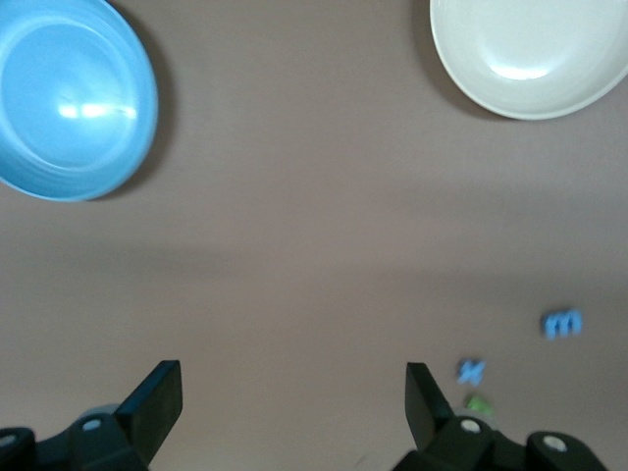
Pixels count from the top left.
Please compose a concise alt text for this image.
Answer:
A robot gripper above a plain surface with two round dishes and a few small, colourful pieces.
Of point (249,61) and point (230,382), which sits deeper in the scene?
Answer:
point (230,382)
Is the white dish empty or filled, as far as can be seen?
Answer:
It appears empty.
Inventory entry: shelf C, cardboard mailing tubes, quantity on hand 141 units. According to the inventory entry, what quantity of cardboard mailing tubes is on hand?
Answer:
141 units
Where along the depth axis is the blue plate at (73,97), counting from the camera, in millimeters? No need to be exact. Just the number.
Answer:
366
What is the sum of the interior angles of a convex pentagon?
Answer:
540 degrees
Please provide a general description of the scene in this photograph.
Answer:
The photograph looks down on a plain, greyish-beige surface with a blue round dish at the upper left and a white round dish at the upper right. Towards the lower right lie two small blue letters and a small green item. Two black gripper fingers extend into view from the bottom edge.
